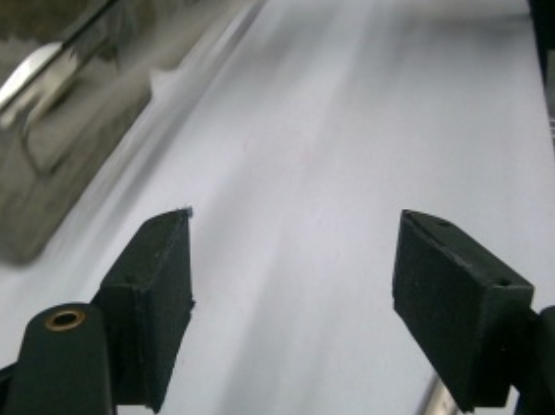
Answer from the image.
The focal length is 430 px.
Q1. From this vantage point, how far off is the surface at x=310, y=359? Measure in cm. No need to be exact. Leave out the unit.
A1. 19

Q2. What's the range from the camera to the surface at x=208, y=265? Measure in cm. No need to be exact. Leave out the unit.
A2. 21

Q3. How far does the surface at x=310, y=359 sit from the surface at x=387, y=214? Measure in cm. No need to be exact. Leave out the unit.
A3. 9

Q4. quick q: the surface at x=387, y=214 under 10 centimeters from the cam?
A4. No

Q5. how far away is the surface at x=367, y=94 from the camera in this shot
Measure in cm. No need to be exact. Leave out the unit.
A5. 30

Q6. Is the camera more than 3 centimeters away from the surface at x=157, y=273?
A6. Yes

